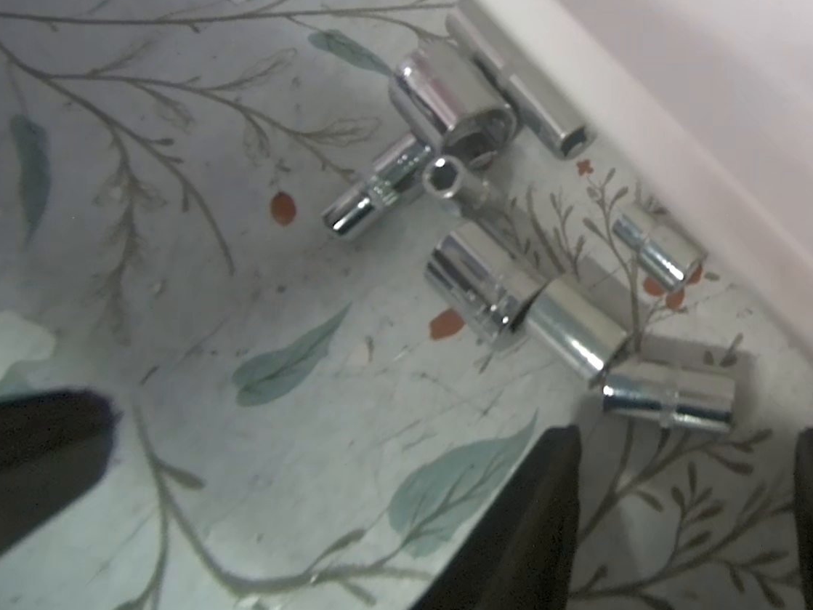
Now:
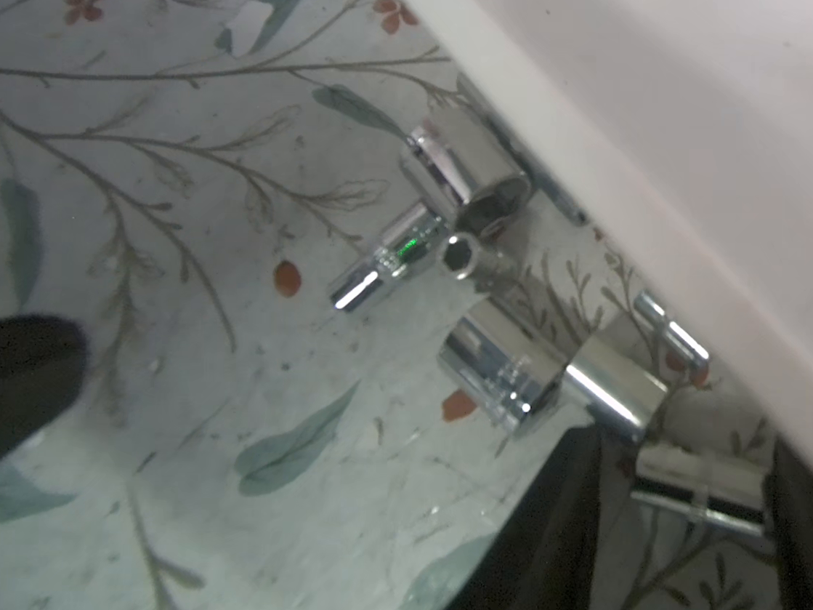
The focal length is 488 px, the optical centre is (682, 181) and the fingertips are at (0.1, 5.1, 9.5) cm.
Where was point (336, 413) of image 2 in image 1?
[328, 331]
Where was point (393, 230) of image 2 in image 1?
[383, 158]
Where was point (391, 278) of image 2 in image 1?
[382, 205]
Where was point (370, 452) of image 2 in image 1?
[360, 367]
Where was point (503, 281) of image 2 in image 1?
[488, 210]
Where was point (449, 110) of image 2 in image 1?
[438, 47]
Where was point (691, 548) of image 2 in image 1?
[663, 457]
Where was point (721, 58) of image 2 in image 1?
[702, 4]
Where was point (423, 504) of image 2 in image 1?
[410, 415]
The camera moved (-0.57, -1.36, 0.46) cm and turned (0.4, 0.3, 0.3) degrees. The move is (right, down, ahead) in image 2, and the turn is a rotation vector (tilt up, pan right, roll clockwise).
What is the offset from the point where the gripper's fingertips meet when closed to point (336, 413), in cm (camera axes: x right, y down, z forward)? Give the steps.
Same point in image 1: (328, 331)
Lens distortion: small
Corrected for the turn = (328, 331) rotated by (-0.4, -0.3, -0.3) degrees = (324, 337)
Shift in y = 337 - 413 = -76 px
Pixels from centre = 337 - 181 = 156 px
Depth = (focal length * move down - pixels from centre * move ahead) / shift = (488 * (-1.36) - 156 * 0.46) / (-76) = (-663.68 - 71.76) / (-76) = -735.44 / (-76) = 9.7 cm
Right of the camera: about -6.9 cm
Down from the camera: about 4.3 cm
From the fingertips = (right, down, depth) - fingertips = (-6.9, 4.3, 9.7) - (0.1, 5.1, 9.5) = (-7.0, -0.8, 0.2) cm
Would the fingertips close on that exact spot? no
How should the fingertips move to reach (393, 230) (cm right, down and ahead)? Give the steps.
Same point in image 1: (383, 158)
Lens distortion: small
Corrected for the turn = (383, 158) rotated by (-0.4, -0.3, -0.3) degrees = (379, 163)
Shift in y = 163 - 230 = -67 px
Pixels from centre = 163 - 181 = -18 px
Depth = (focal length * move down - pixels from centre * move ahead) / shift = (488 * (-1.36) - (-18) * 0.46) / (-67) = (-663.68 - (-8.28)) / (-67) = -655.4 / (-67) = 9.8 cm
Right of the camera = (x - centre x) * depth / focal length = (393 - 682) * 9.8 / 488 = -5.8 cm
Down from the camera = (y - centre y) * depth / focal length = (230 - 181) * 9.8 / 488 = 1.0 cm
From the fingertips = (right, down, depth) - fingertips = (-5.8, 1.0, 9.8) - (0.1, 5.1, 9.5) = (-5.9, -4.1, 0.3) cm
Would the fingertips close on that exact spot? no
